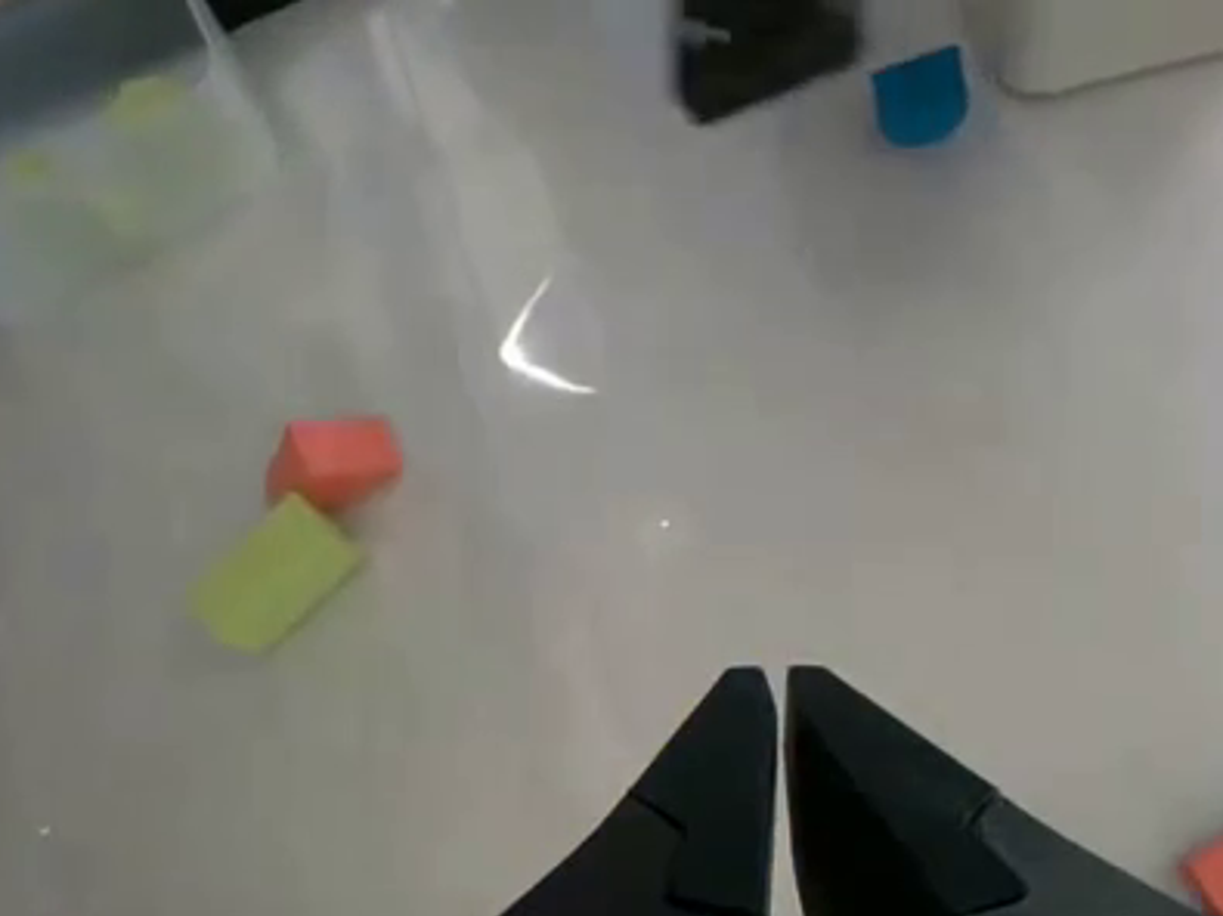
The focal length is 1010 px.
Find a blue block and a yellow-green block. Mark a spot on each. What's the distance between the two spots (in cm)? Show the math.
Blue block: pixel (914, 88), depth ≈ 42.5 cm
Yellow-green block: pixel (295, 555), depth ≈ 40.2 cm
Offset across the image ≈ 32.0 cm
Depth offset = 42.5 − 40.2 = 2.3 cm
Distance = √(offset across the image² + depth offset²) = √(32.0² + 2.3²) = 32.1 cm
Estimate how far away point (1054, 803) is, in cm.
35.0
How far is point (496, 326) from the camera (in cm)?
45.9
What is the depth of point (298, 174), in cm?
51.2
